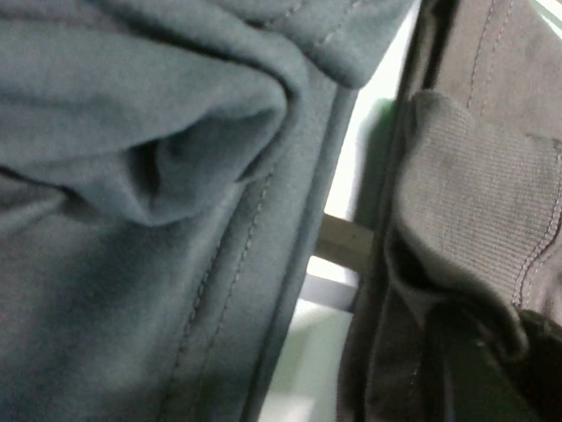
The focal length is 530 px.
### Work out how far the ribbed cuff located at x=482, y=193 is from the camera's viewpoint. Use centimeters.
The camera is 13.9 centimeters from the ribbed cuff located at x=482, y=193.

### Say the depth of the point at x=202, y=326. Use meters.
Around 0.104 meters.

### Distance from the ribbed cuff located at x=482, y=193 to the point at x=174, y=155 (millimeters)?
87 millimeters or so.

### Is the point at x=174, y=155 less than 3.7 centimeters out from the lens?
No

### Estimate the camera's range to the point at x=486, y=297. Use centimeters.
Looks like 10.6 centimeters.

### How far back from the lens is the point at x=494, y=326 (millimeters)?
Somewhere near 107 millimeters.

